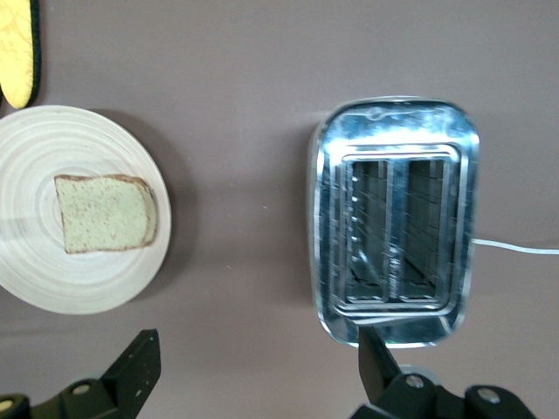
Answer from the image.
Find the toaster and give the pixel. It may not be in the frame, in which case answer not visible. Answer: x=395, y=223
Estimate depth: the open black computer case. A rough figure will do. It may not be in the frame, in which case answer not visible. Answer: not visible
Measure the point at x=196, y=318 to the point at x=67, y=79, straight line. A rough figure will do. Answer: 0.41 metres.
distance camera the plate
A rough figure will do. It may not be in the frame, in which case answer not visible. Answer: 0.52 metres.
Please report the distance between the lens and the bread. A rough figure will do. It may not be in the frame, in which case answer not visible. Answer: 0.48 metres.
